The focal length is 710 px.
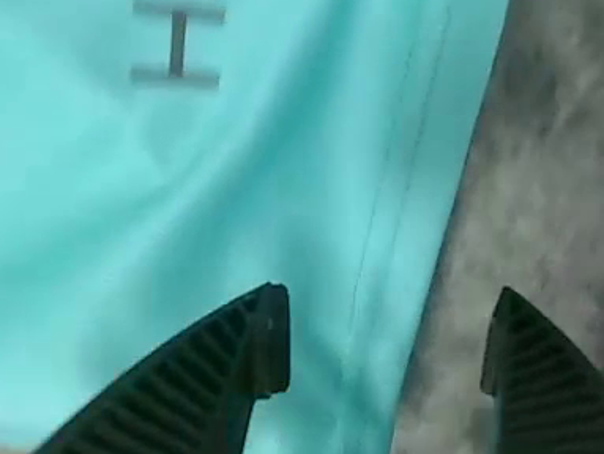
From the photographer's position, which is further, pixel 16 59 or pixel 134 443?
pixel 16 59

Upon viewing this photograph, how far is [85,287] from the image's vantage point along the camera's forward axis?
7.03 inches

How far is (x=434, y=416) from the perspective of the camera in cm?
19.4

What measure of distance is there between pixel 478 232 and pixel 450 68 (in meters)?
0.042

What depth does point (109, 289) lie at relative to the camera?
0.580 feet

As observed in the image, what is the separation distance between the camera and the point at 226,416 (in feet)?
0.339

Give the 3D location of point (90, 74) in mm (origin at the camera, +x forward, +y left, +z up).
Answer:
(164, 48, 35)

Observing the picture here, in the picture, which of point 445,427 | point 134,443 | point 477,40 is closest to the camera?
point 134,443

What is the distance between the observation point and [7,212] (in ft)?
0.580

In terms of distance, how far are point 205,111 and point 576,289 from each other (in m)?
0.102

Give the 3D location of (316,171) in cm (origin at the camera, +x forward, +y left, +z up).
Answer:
(16.8, -0.3, 1.3)

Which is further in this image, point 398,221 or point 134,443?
point 398,221

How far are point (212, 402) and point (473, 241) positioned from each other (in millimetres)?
94

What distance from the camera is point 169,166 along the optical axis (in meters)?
0.170

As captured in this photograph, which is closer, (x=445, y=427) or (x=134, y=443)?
(x=134, y=443)

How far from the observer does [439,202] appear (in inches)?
6.60

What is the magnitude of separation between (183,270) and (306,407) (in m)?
0.045

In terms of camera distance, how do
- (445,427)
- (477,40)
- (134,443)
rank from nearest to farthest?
(134,443) → (477,40) → (445,427)

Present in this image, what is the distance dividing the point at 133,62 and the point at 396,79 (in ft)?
0.197

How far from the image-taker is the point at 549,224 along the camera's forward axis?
17.3 centimetres

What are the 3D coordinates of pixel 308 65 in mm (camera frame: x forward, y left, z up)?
(161, -1, 37)

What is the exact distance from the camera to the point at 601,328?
0.596ft

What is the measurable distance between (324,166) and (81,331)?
7.2 cm
